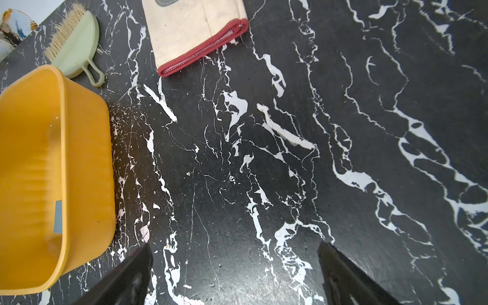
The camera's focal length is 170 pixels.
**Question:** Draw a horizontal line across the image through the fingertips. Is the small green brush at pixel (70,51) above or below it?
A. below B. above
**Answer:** B

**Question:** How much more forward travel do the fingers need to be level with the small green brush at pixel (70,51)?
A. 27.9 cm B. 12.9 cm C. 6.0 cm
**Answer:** A

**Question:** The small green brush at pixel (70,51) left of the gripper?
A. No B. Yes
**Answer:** B

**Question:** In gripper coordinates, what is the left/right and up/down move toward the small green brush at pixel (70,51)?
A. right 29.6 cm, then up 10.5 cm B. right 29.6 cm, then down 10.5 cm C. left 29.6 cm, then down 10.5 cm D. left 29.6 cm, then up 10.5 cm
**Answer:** D

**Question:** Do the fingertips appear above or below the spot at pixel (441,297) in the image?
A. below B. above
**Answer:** B

